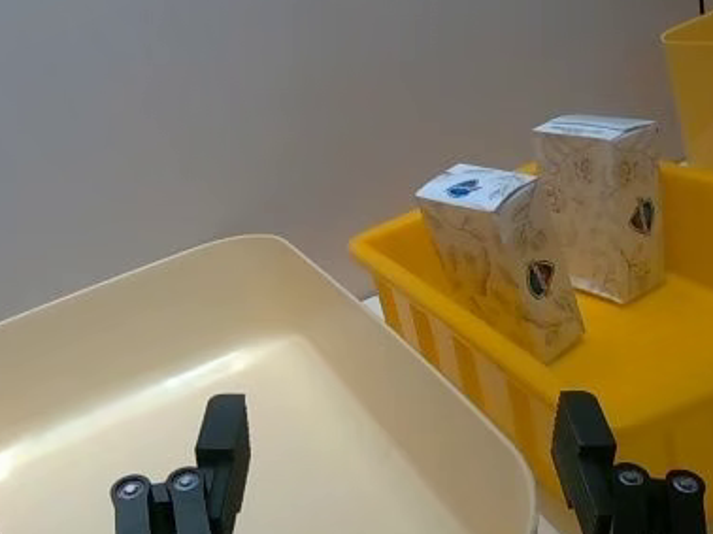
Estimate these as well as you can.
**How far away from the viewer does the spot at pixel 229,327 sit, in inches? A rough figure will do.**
around 19 in

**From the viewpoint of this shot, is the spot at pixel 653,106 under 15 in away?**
no

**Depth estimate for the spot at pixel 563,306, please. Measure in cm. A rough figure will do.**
around 38 cm

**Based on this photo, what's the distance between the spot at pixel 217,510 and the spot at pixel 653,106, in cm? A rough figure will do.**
around 53 cm

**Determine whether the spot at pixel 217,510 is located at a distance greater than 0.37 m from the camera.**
no

